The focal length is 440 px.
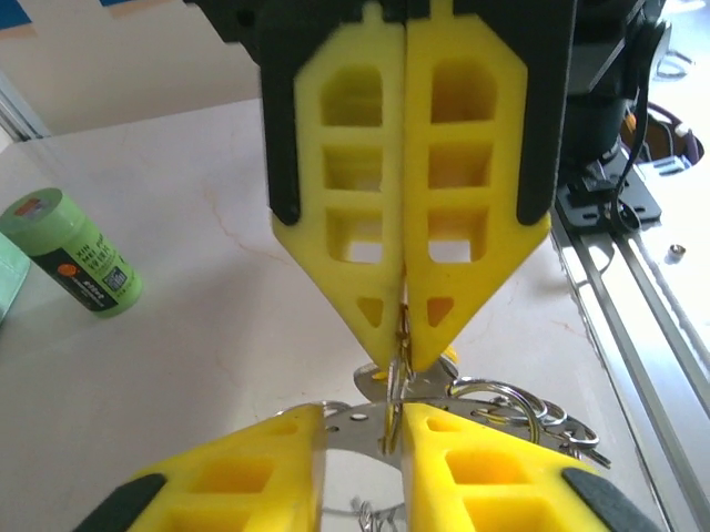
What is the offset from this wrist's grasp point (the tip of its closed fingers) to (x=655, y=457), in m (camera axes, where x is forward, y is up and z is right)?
(0.138, -0.068, 0.159)

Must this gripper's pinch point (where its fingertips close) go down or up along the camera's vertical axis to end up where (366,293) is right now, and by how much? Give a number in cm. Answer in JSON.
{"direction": "up", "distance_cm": 3.0}

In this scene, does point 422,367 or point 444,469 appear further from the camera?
point 422,367

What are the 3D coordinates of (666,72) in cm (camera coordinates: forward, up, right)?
(45.3, 20.2, 32.6)

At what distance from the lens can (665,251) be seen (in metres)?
0.315

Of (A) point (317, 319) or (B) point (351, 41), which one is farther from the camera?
(A) point (317, 319)

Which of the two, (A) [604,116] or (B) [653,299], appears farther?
(A) [604,116]

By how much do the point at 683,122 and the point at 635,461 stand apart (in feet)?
1.059

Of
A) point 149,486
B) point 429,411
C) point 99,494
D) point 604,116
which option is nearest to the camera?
point 149,486

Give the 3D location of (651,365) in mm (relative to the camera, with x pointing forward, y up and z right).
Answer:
(264, -61, 181)

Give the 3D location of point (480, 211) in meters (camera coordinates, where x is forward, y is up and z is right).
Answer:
(0.078, 0.010, 0.022)

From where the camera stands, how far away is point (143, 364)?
33.8 cm

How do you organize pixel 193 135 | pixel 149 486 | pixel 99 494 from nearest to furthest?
pixel 149 486, pixel 99 494, pixel 193 135

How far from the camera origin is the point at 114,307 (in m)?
0.372

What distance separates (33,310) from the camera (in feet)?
1.323

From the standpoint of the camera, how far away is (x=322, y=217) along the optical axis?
0.081 m

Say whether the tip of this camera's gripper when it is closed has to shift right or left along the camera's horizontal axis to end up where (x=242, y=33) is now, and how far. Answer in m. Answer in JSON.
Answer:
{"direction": "left", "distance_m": 0.030}

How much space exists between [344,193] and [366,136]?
0.42 inches

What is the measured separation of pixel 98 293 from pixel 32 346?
8.5cm

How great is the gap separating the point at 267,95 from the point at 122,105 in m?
0.761

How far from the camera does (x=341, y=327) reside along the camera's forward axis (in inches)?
12.83

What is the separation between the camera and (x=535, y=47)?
70 mm

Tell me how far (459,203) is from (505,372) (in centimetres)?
23.0

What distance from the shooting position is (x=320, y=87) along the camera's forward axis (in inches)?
2.99

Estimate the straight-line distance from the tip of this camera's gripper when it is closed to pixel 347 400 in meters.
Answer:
0.201

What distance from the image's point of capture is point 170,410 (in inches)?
12.08
